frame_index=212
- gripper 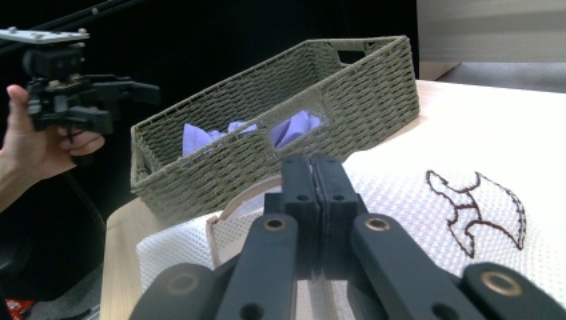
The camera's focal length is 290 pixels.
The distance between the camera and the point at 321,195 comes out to eight centimetres.
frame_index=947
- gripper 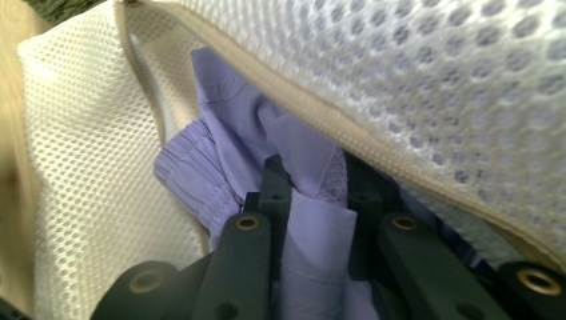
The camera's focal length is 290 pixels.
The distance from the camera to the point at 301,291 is seven centimetres.
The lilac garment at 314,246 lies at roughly seven centimetres from the camera.
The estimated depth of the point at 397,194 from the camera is eight centimetres.
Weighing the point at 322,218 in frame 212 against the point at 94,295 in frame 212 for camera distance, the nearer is the point at 322,218 in frame 212.
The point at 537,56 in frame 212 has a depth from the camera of one hundred twenty-two centimetres.
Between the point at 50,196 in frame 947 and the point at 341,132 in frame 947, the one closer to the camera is the point at 341,132 in frame 947.
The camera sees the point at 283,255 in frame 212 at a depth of six centimetres.
